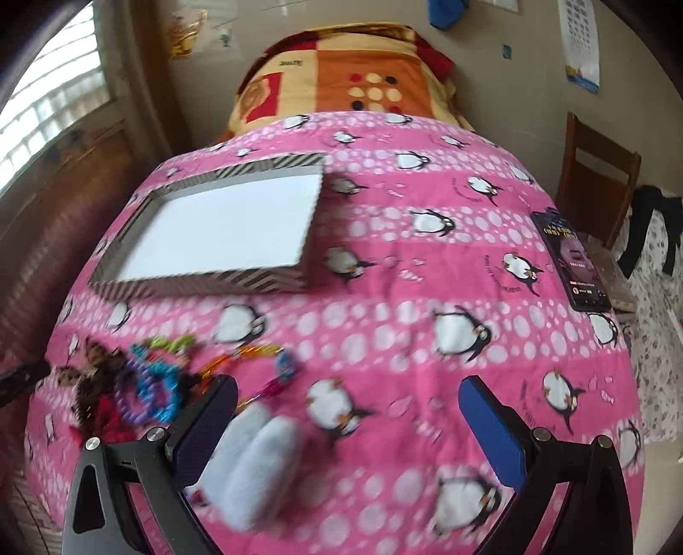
please estimate depth for the point at (309, 459)
A) 11.6 in
B) 42.2 in
C) 22.1 in
D) 6.1 in
D)

please estimate depth for the point at (454, 477)
A) 7.6 in
B) 5.4 in
C) 10.8 in
B)

please estimate depth for the point at (457, 280)
A) 4.6 in
B) 36.0 in
C) 9.1 in
D) 18.1 in
C)

please estimate depth for the point at (351, 342)
A) 8.1 in
B) 13.0 in
C) 5.0 in
A)

please estimate depth for the point at (509, 375)
A) 6.9 in
B) 4.7 in
C) 3.3 in
A)

